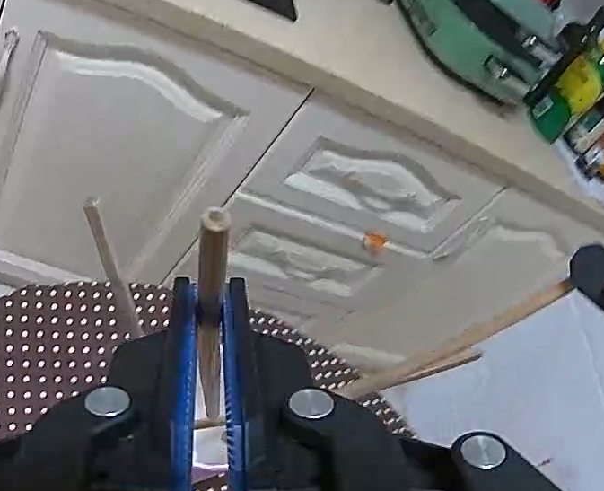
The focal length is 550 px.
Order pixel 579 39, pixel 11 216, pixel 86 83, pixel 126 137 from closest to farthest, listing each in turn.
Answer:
pixel 86 83 → pixel 126 137 → pixel 11 216 → pixel 579 39

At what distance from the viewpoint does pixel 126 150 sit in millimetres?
745

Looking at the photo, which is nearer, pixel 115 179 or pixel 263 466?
pixel 263 466

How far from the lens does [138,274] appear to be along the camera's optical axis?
1.005m

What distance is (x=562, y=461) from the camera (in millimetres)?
1040

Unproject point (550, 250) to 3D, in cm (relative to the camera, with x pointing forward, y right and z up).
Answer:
(106.4, 51.4, -2.7)

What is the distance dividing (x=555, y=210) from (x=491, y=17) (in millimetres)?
377

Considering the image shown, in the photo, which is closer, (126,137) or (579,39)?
(126,137)

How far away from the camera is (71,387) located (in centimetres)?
36.4

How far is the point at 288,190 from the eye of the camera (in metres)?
0.842

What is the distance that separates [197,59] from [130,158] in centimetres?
20.2

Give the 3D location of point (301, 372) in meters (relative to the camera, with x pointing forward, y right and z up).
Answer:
(0.094, 0.000, -0.022)

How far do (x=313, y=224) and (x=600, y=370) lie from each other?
2.315 ft

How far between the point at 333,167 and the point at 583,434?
79.5cm

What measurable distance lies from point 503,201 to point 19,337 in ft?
2.617

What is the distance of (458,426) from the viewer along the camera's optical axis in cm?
134.9

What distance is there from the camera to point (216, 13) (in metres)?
0.592

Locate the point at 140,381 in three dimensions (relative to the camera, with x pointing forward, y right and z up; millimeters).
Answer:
(87, -26, -23)

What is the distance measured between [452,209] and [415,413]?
2.587 feet

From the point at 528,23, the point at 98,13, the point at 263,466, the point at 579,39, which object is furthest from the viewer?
the point at 579,39

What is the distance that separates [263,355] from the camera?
3.81 inches

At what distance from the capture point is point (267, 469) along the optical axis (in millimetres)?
75

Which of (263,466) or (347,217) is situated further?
(347,217)
